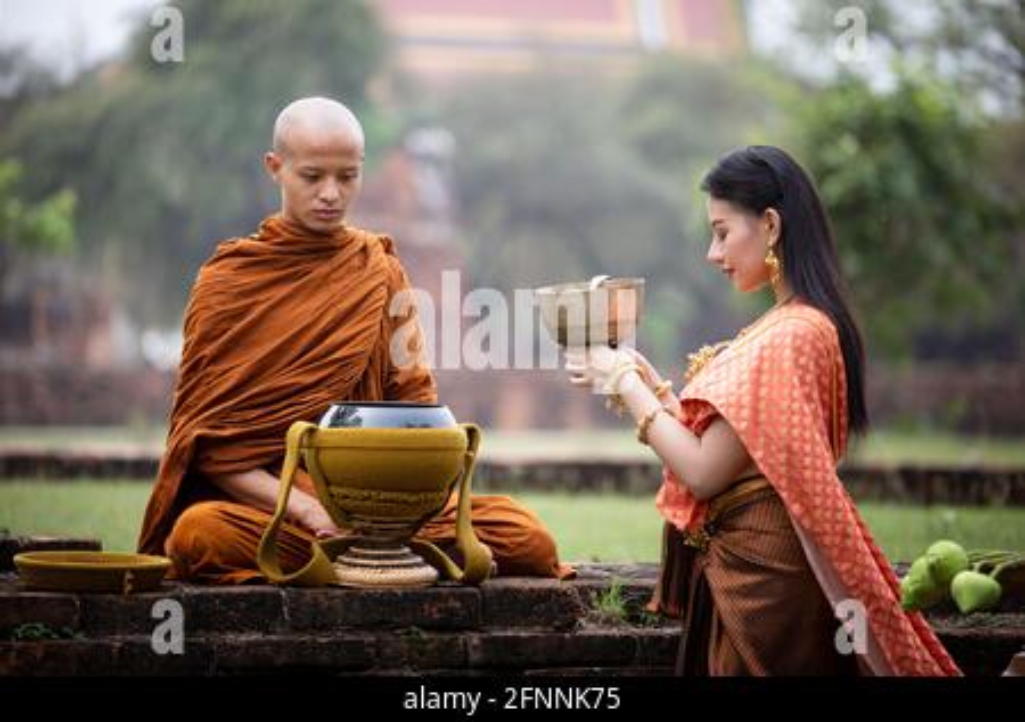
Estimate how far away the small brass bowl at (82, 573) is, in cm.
845.3
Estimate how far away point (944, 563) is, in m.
9.500
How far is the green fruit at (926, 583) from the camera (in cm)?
922.7
